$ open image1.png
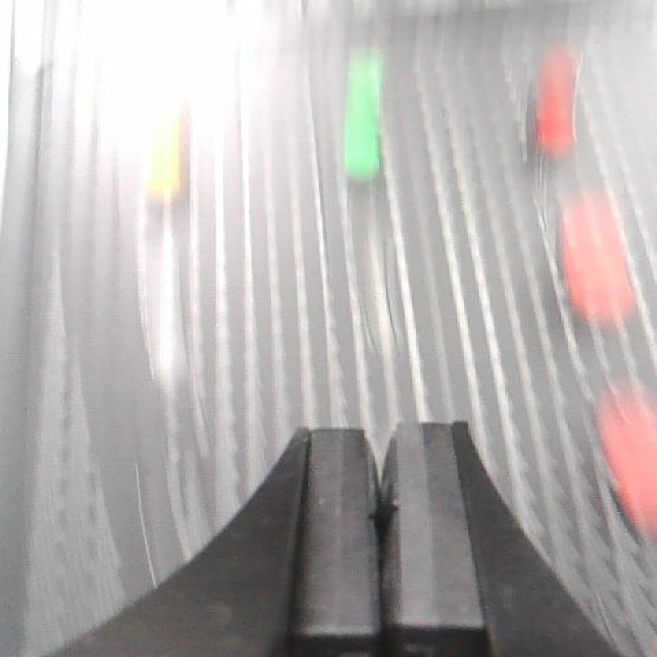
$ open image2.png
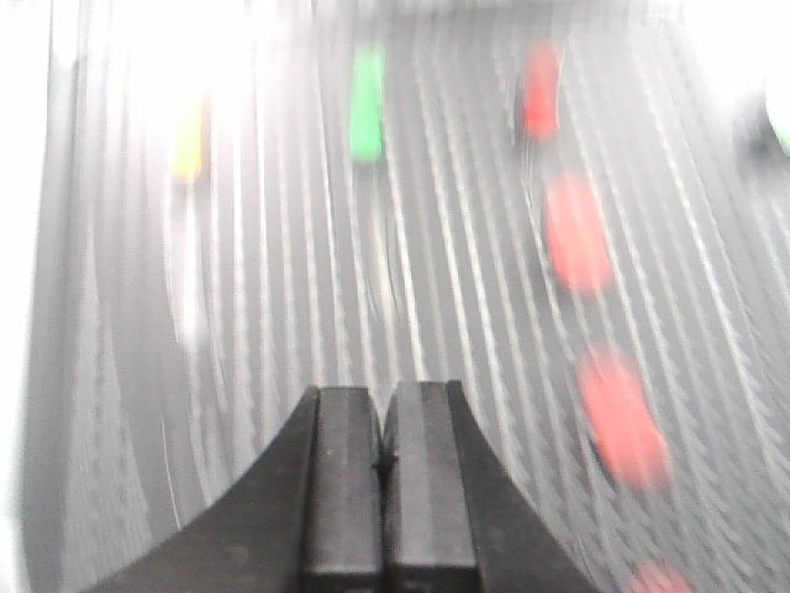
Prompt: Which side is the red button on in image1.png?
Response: right

